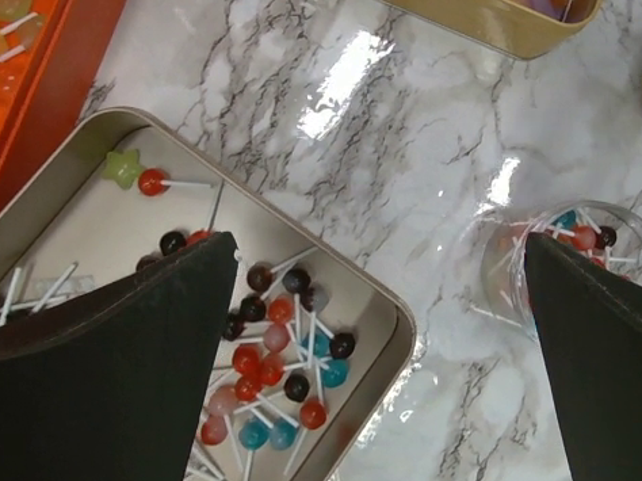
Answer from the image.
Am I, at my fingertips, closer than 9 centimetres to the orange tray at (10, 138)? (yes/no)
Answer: No
